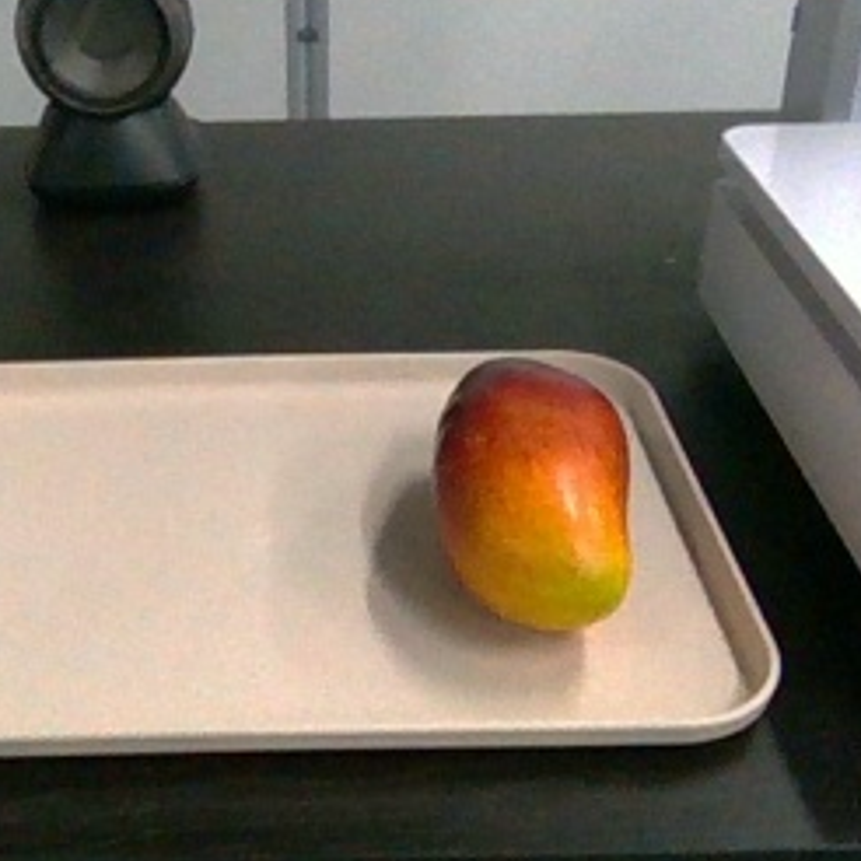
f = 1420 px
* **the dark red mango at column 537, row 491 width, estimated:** 5.8 centimeters
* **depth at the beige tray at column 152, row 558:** 48.2 centimeters
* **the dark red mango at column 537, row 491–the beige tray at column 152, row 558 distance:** 13.8 centimeters
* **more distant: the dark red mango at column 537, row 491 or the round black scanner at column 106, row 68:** The round black scanner
